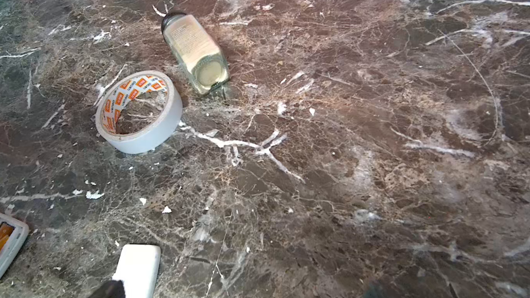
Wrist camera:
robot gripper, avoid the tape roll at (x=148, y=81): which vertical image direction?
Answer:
down
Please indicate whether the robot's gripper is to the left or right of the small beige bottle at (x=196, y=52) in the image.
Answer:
right
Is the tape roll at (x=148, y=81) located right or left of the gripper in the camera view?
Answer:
left
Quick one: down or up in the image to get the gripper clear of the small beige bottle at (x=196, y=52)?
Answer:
down
